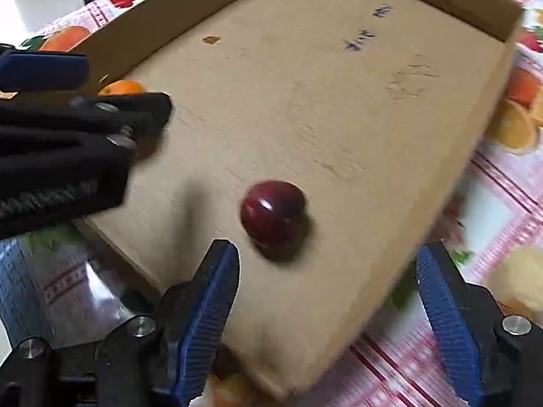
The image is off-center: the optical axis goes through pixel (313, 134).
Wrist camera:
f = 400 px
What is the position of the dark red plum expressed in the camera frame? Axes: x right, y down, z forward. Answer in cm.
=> (-2.1, 2.6, 15.9)
